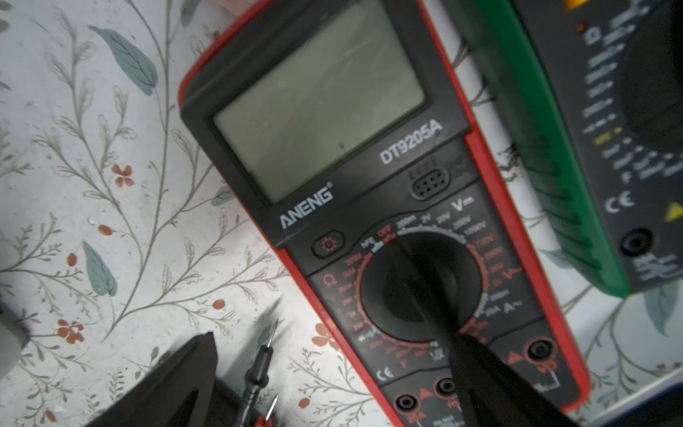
Operator: dist the spot at (x=111, y=161) to the spot at (x=433, y=168)? Give it in inches. No need to be exact.
Robot: approximately 6 inches
Operator: The spot at (x=497, y=75) — depth? Give it in inches. No need to be exact.
Robot: approximately 4 inches
Operator: which is nearer, the spot at (x=111, y=161) or the spot at (x=585, y=117)
Robot: the spot at (x=585, y=117)
Operator: What is the depth value of the spot at (x=433, y=168)? Give it in inches. No need to be exact.
Robot: approximately 3 inches
Operator: How far does the spot at (x=515, y=281) lie from the point of view of this shot? Give it in inches. No need to be exact.
Robot: approximately 4 inches
Operator: Determine the distance from the spot at (x=224, y=310) to the spot at (x=497, y=75). Give it in inches. No need to be exact.
Robot: approximately 7 inches
Operator: Of the two, the spot at (x=492, y=33) and the spot at (x=224, y=310), which one is farther back?
Robot: the spot at (x=224, y=310)
